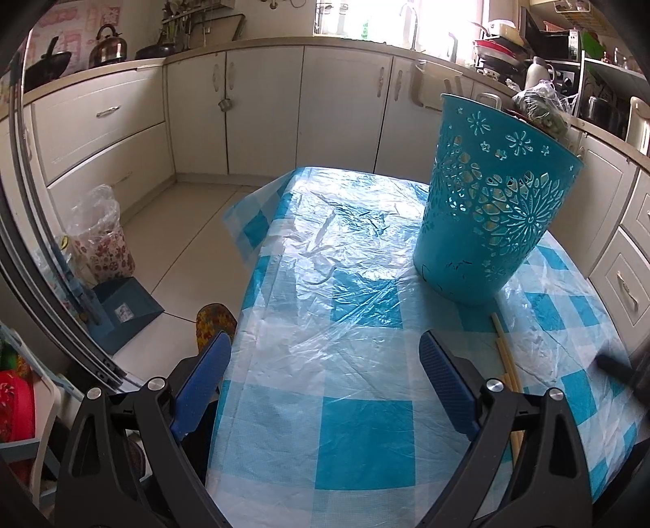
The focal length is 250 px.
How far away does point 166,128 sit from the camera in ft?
3.400

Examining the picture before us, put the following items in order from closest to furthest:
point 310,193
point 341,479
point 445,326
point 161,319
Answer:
point 341,479
point 445,326
point 310,193
point 161,319

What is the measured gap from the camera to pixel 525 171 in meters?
0.112

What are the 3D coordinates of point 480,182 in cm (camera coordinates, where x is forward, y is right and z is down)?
(13.9, 10.7, -5.5)

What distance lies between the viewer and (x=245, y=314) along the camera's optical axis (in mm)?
169

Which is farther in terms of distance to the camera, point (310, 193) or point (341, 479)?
point (310, 193)

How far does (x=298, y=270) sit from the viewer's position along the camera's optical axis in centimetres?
20.6

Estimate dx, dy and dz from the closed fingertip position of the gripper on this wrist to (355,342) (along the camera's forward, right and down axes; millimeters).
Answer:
(32, 22, 18)

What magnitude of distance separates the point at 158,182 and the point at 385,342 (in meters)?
1.459

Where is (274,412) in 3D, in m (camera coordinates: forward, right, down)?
(0.119, -0.027, 0.082)

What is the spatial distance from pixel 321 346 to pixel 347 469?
0.081 metres

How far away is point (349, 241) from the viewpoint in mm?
247

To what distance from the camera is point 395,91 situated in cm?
86.2

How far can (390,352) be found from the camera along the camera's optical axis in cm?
15.8

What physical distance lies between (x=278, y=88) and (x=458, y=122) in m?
1.081

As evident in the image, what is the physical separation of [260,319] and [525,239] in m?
0.206

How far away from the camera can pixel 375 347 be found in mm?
160

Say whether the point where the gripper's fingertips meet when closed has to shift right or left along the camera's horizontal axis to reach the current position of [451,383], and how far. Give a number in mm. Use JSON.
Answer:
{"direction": "right", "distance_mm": 48}

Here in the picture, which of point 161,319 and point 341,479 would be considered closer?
point 341,479

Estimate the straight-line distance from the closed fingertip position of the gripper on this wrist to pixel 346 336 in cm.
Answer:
4.1

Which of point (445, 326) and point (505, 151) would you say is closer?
point (505, 151)

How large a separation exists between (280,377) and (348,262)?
121 mm

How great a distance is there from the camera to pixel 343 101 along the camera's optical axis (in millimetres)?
929

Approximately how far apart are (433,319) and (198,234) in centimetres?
99.6

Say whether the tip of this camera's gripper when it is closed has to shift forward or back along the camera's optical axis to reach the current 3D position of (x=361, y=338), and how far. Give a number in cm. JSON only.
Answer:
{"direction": "forward", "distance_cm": 3.5}

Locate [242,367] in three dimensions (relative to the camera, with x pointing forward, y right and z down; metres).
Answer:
(0.137, -0.049, 0.063)

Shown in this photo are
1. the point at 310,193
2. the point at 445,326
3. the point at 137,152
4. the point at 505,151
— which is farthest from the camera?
the point at 137,152
